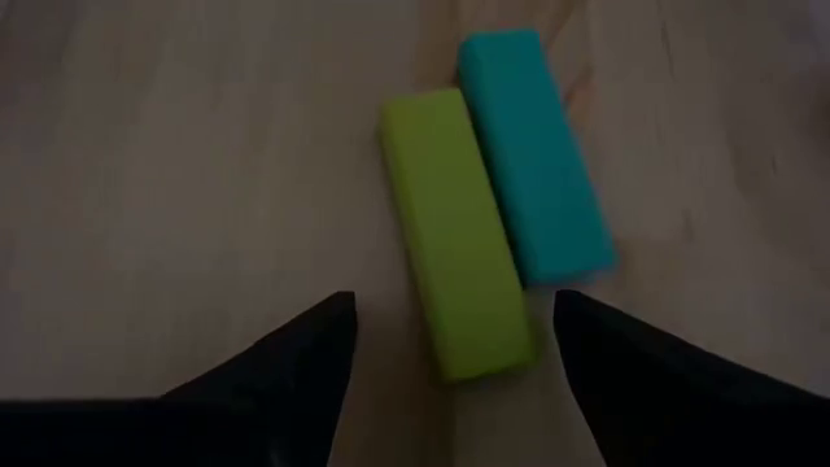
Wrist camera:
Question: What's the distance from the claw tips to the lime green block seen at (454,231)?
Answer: 2.1 cm

